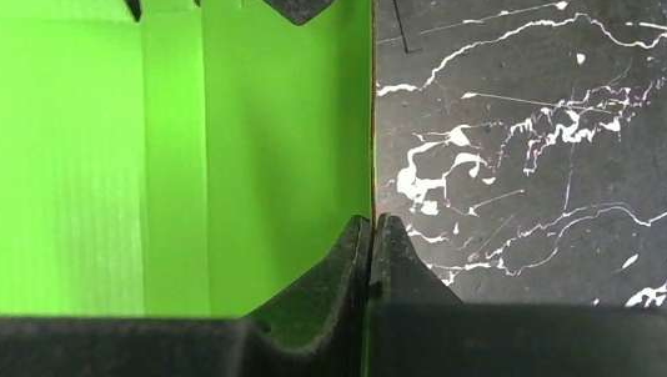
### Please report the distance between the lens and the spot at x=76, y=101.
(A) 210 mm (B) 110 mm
(A) 210 mm

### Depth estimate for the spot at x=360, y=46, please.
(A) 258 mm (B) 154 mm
(B) 154 mm

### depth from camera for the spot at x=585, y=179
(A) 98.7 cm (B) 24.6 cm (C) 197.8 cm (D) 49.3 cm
(B) 24.6 cm

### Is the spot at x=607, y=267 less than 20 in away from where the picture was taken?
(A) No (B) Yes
(B) Yes

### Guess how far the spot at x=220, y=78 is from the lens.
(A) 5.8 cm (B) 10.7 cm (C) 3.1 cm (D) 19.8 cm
(D) 19.8 cm

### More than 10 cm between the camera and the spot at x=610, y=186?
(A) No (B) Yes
(B) Yes

